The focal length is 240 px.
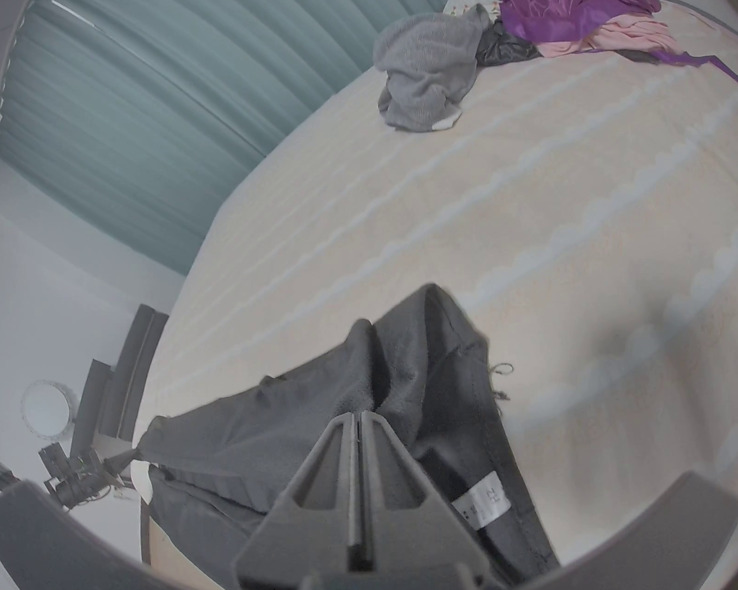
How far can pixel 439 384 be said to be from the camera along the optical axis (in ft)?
0.40

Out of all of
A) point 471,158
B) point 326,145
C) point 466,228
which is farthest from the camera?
point 326,145

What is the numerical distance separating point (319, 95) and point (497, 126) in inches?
51.87

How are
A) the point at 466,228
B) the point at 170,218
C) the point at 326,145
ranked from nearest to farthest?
1. the point at 466,228
2. the point at 326,145
3. the point at 170,218

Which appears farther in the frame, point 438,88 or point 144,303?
point 144,303

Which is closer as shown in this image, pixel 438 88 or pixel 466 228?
pixel 466 228

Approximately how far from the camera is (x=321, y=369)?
176mm

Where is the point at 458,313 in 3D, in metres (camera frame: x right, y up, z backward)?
(0.053, -0.011, -0.137)

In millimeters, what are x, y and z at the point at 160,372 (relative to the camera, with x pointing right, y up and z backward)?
(-618, -234, -543)

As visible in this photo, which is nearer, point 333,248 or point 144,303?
point 333,248

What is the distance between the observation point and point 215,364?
321 mm

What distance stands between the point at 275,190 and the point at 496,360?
1.980 ft

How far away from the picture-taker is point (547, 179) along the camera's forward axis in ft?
0.48

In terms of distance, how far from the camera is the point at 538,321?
0.385 ft

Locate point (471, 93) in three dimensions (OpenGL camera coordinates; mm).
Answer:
(143, 271, -252)

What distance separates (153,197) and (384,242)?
2.14 meters

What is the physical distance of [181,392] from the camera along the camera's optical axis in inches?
14.57

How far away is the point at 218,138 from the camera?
45.50 inches

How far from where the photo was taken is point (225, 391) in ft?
0.88

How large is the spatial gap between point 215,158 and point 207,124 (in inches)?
9.36

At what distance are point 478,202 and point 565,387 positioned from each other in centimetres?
14.3

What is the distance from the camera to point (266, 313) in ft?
0.95

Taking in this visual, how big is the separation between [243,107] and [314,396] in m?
1.58
